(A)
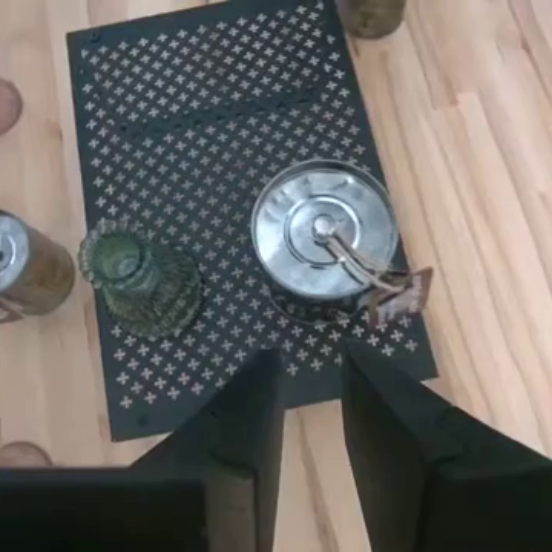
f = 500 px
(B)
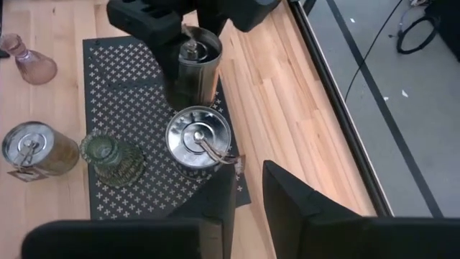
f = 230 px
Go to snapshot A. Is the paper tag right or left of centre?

right

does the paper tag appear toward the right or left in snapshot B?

left

